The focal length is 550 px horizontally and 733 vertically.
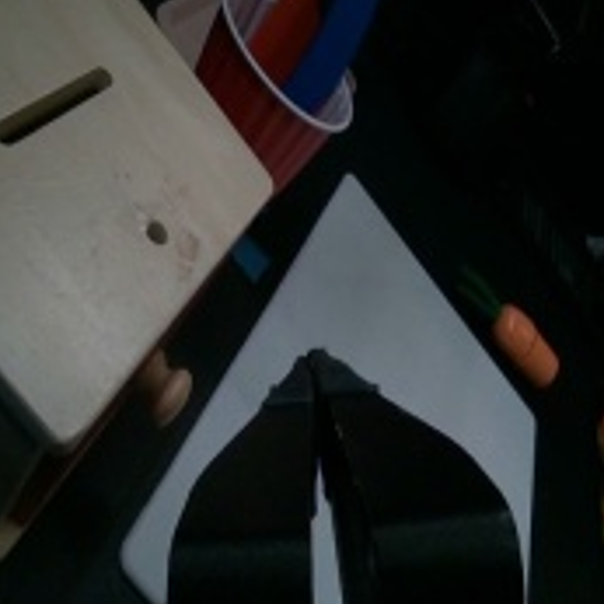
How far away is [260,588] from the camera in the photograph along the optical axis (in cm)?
7.1

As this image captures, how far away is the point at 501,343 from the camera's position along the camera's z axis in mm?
605

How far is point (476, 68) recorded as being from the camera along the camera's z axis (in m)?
0.693

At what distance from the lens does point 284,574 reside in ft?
0.235

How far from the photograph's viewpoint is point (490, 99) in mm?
698

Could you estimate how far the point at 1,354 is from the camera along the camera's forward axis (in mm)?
171

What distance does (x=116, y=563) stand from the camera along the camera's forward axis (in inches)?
11.13
